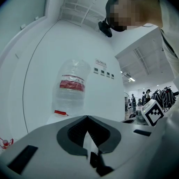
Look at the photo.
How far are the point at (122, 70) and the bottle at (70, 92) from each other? 202.9 in
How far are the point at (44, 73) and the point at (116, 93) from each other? 48.7 in
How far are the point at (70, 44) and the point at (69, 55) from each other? 10.5 in
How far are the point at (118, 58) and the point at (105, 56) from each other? 26.2 in
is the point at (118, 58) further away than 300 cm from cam Nope.
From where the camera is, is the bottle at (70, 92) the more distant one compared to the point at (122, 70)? Nope.
